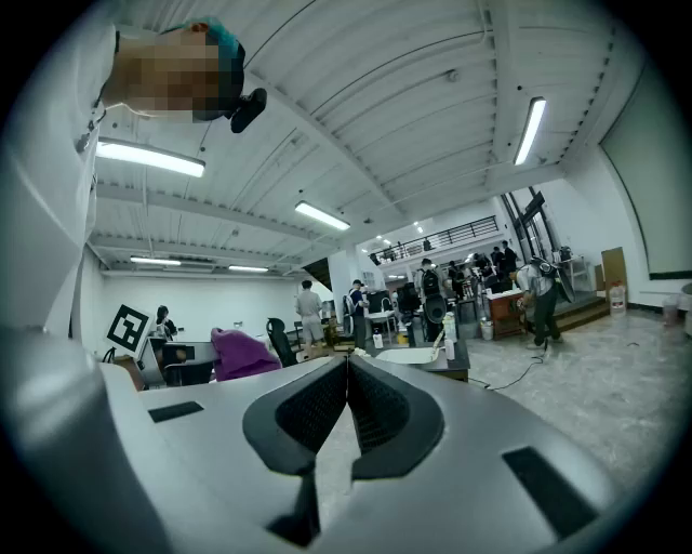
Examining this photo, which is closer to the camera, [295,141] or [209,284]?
[295,141]

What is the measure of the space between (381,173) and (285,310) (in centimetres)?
491.4

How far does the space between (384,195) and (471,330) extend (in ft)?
9.750

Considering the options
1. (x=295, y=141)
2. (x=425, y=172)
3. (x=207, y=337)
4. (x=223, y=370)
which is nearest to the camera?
(x=223, y=370)

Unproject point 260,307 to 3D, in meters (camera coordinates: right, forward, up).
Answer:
(-2.828, 4.922, -1.019)

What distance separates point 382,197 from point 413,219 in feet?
4.003

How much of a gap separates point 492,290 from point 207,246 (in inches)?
239.23

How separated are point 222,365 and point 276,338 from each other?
1.648 meters

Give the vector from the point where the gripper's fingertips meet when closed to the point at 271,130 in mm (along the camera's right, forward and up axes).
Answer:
(-725, 1093, 1481)

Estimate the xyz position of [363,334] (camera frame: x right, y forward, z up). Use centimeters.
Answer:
(34.3, 322.0, -118.9)

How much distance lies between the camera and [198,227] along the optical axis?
2.358m

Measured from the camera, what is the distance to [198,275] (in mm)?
3660

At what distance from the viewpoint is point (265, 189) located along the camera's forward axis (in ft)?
6.612

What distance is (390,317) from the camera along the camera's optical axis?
3.418m

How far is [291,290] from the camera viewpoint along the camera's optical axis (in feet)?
18.623

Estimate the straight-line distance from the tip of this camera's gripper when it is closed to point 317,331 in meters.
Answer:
3.365

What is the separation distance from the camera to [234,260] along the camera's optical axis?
3.945 metres

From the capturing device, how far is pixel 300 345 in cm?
447.9

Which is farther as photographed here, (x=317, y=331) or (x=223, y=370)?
(x=317, y=331)

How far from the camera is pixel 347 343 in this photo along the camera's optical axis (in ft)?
12.409

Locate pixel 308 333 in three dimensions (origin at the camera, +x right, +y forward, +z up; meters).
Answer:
(-0.790, 3.233, -1.183)

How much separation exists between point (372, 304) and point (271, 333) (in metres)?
2.594

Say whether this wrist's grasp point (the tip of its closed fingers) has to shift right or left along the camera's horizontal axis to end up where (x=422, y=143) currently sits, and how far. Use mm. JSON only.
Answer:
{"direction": "right", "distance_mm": 939}

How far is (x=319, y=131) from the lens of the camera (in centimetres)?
120.1

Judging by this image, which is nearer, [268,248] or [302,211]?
[302,211]

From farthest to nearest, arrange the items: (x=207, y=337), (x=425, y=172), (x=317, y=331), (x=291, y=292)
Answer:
(x=291, y=292) → (x=207, y=337) → (x=317, y=331) → (x=425, y=172)

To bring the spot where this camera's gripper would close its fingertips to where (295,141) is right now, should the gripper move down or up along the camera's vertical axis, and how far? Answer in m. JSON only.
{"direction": "up", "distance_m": 1.477}
